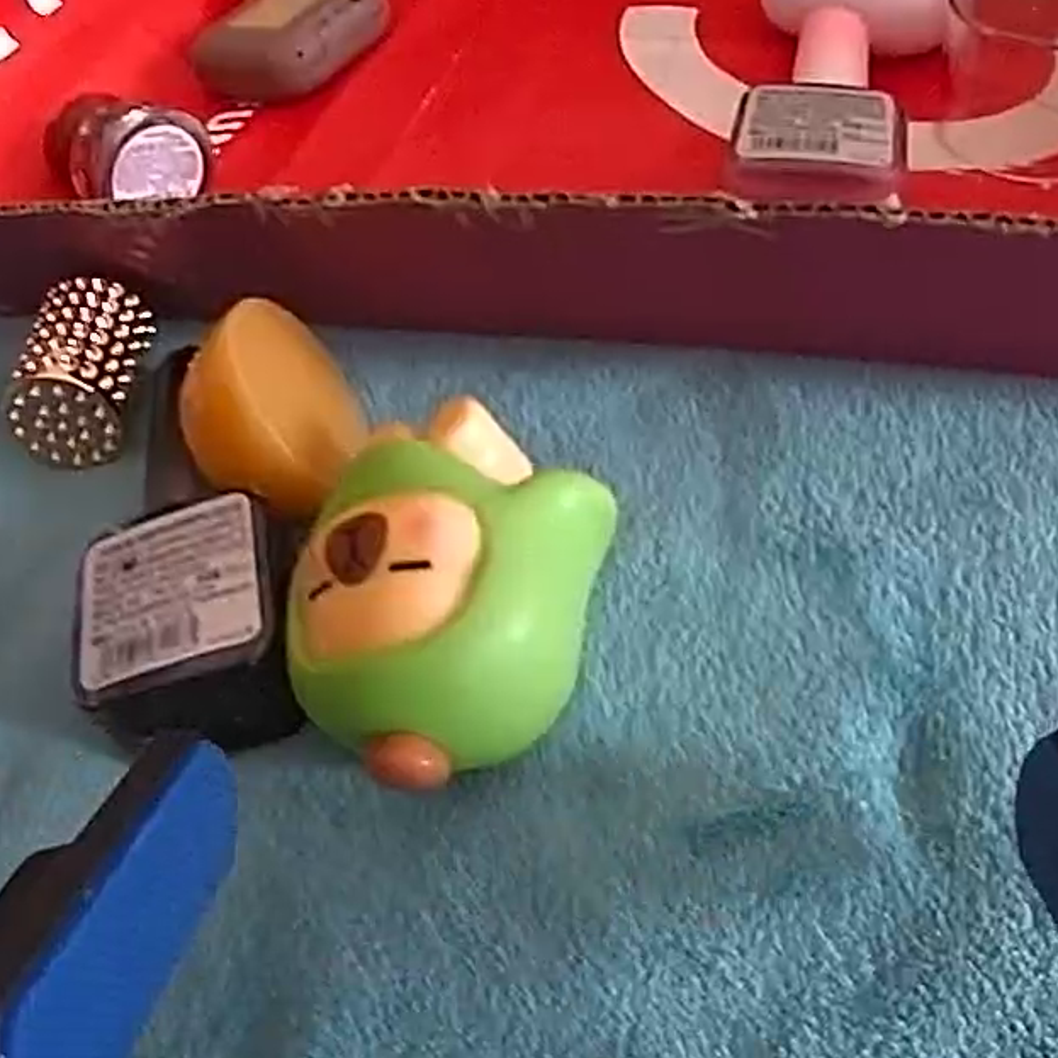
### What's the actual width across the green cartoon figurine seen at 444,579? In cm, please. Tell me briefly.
To fit around the green cartoon figurine seen at 444,579, the fingers should spread 3.8 cm.

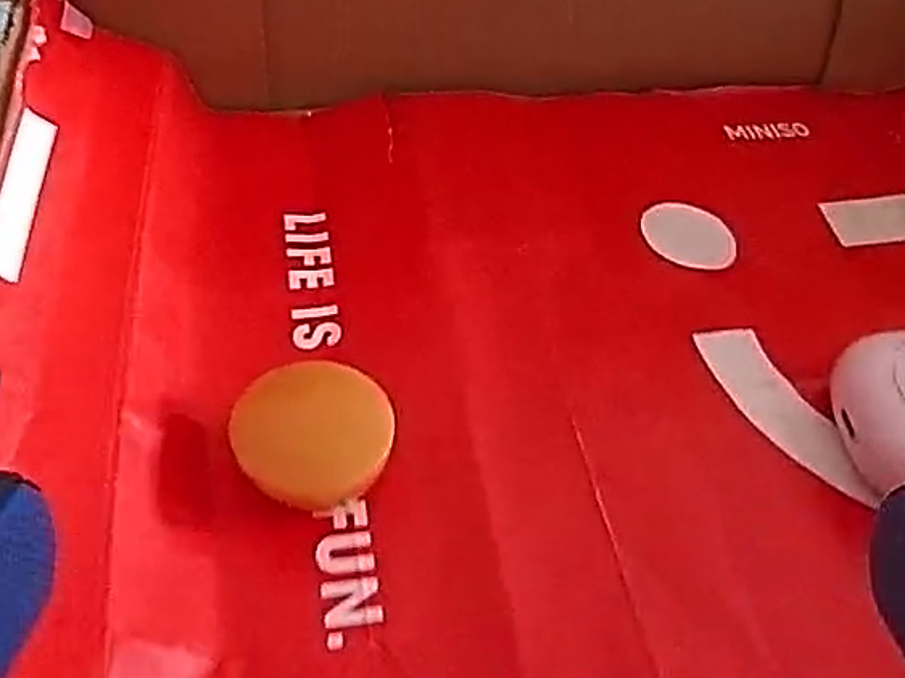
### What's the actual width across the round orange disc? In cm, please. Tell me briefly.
To fit around the round orange disc, the fingers should spread 3.8 cm.

